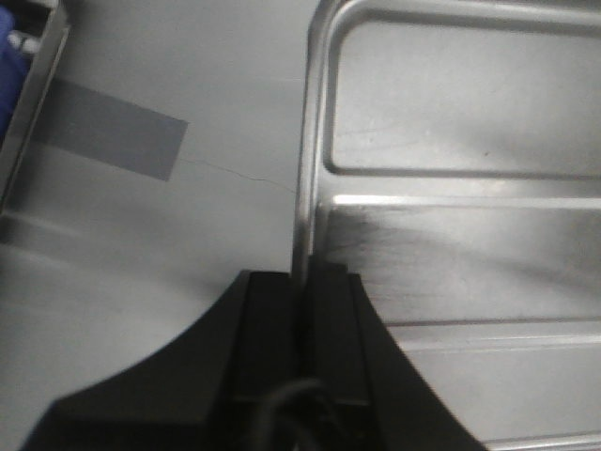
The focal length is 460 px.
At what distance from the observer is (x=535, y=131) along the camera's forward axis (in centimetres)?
14.6

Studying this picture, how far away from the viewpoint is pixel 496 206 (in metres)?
0.15

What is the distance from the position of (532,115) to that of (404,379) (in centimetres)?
10.7

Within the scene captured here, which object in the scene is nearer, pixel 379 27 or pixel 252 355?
pixel 252 355

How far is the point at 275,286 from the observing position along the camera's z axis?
0.11 metres

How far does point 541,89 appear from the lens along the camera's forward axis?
14.5 cm

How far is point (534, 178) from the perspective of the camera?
0.15 m

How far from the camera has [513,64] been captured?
0.14 meters

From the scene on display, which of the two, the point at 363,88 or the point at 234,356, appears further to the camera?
the point at 363,88

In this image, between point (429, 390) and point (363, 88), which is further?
point (363, 88)

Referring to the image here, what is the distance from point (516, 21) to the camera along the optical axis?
139 millimetres

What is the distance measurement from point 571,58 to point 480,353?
98 millimetres

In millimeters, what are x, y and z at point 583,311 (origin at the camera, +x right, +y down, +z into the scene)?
(99, 36, 158)

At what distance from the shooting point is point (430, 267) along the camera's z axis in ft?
0.48

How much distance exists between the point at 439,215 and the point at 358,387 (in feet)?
0.27

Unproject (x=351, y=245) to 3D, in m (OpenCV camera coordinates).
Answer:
(0.019, 0.012, 0.139)

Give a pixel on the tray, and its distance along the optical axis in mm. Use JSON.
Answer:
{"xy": [451, 140], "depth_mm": 143}
